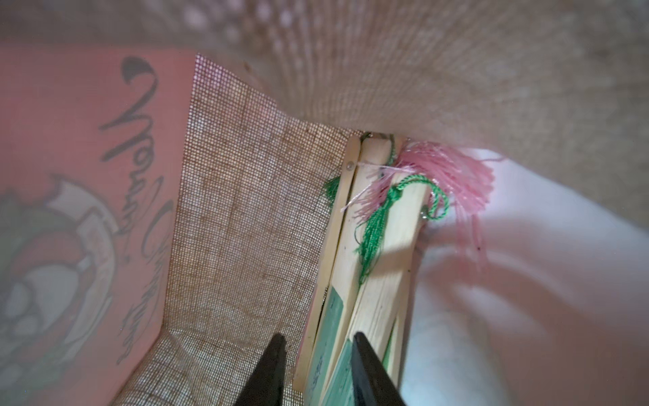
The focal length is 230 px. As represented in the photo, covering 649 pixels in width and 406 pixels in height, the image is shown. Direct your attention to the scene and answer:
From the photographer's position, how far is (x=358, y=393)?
0.262ft

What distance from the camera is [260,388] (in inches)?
2.56

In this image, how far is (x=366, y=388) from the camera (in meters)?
0.069
